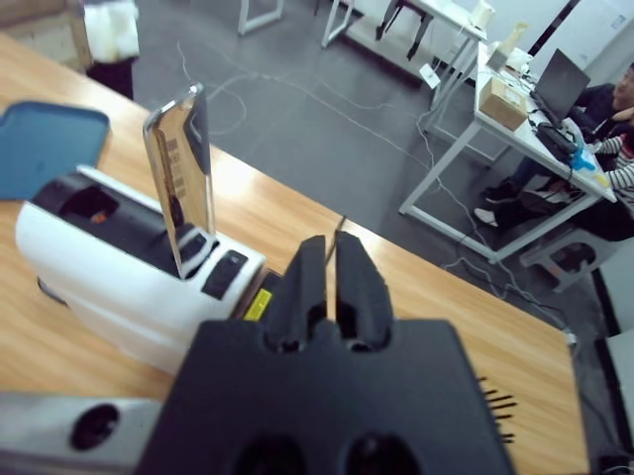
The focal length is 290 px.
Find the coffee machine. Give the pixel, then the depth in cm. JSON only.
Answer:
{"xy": [130, 261], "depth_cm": 24.5}

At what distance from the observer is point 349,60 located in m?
2.928

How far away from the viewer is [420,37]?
10.223ft

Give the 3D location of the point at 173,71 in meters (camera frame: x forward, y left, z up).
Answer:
(1.911, 0.992, 1.181)

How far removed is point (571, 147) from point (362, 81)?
1.983m

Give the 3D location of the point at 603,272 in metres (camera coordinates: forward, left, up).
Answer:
(2.316, -2.232, -0.167)

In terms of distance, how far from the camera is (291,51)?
2.611 meters

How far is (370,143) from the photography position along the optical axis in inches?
89.31

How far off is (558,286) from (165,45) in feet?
10.667

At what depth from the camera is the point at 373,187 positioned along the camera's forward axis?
199.8 cm

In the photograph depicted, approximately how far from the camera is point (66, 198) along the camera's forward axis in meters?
0.254

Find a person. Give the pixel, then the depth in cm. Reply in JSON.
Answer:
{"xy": [609, 110], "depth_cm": 181.8}

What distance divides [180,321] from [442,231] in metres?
1.926

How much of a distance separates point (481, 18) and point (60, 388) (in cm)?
352.1

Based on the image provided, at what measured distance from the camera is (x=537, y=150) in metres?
1.355

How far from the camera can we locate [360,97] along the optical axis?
261.0 centimetres

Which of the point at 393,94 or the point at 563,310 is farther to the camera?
the point at 393,94

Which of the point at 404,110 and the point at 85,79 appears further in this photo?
the point at 404,110

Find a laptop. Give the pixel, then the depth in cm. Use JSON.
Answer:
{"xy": [562, 83], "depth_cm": 162.5}

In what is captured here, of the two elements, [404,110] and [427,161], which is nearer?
[427,161]
